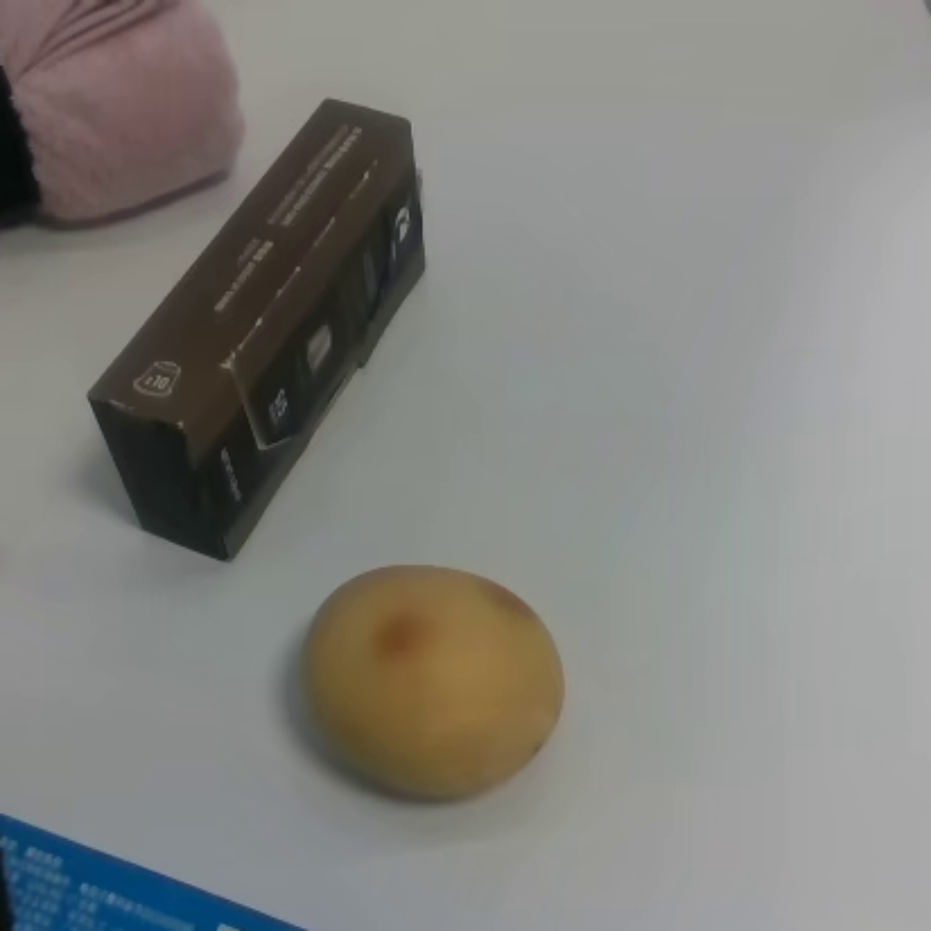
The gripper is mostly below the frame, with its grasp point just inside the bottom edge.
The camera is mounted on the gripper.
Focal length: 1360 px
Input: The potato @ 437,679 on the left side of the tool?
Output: Yes
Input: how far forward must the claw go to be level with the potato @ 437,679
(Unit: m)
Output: 0.221 m ahead.
